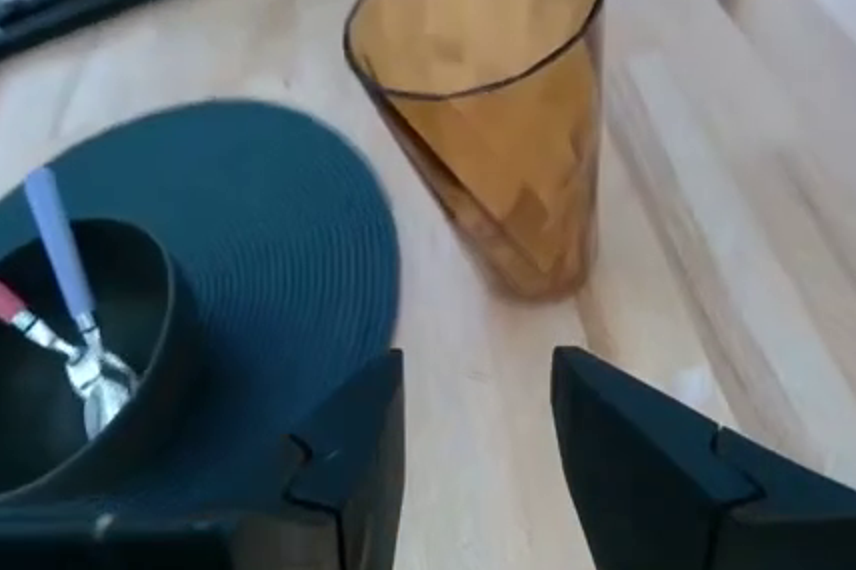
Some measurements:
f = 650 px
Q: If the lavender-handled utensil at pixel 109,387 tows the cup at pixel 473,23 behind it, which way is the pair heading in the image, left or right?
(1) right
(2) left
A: (2) left
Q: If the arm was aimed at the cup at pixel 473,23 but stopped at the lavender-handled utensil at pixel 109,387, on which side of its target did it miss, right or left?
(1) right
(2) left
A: (2) left
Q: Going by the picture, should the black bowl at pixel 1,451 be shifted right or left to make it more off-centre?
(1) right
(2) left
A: (2) left
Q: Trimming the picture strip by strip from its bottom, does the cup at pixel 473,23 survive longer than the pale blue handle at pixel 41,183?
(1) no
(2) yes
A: (2) yes
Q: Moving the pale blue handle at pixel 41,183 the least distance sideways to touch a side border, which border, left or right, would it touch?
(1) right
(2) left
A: (2) left
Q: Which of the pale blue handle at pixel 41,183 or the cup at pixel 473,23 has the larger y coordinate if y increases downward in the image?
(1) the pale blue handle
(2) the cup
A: (1) the pale blue handle
